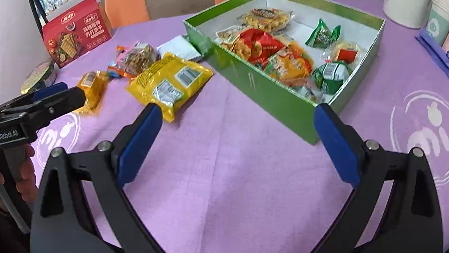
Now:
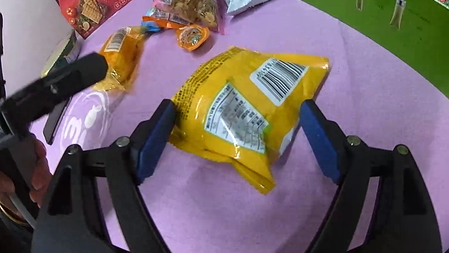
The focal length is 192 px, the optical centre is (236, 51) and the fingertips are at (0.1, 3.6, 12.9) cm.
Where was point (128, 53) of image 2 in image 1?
[96, 89]
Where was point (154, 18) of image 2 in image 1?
[115, 68]
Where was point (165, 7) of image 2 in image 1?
[122, 63]
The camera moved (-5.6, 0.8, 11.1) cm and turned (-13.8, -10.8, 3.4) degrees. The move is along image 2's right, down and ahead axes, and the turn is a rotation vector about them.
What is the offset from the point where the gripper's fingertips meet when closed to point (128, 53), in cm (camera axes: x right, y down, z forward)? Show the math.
In image 1: (96, 89)
Lens distortion: too large to triangulate
Depth by eye ~ 22.2 cm
Right of the camera ~ -14.2 cm
Down from the camera ~ 0.2 cm
Offset = (right, down, depth) - fingertips = (-14.2, 0.2, 22.2) - (0.1, 3.6, 12.9) = (-14.3, -3.4, 9.3) cm
Between the fingers? no
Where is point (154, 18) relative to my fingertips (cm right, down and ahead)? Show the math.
In image 1: (115, 68)
Lens distortion: too large to triangulate
Depth by eye ~ 22.5 cm
Right of the camera ~ -10.5 cm
Down from the camera ~ -4.1 cm
Offset = (right, down, depth) - fingertips = (-10.5, -4.1, 22.5) - (0.1, 3.6, 12.9) = (-10.6, -7.7, 9.6) cm
Between the fingers? no
